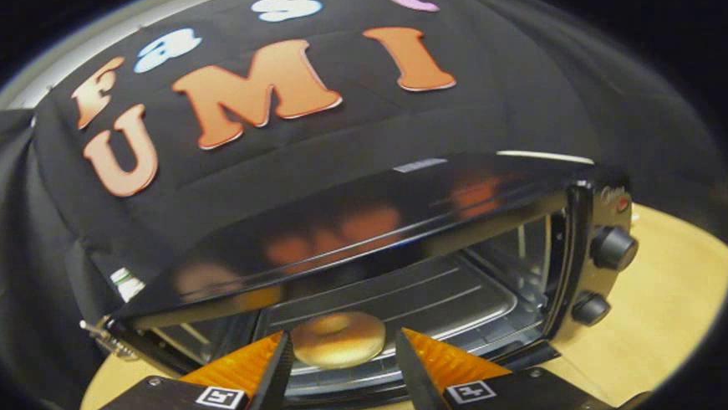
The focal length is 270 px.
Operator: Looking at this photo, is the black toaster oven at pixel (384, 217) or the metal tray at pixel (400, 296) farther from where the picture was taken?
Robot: the metal tray
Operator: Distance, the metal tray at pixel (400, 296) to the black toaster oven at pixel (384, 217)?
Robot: 13.1 centimeters
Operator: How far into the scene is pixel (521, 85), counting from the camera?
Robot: 68.5 centimeters
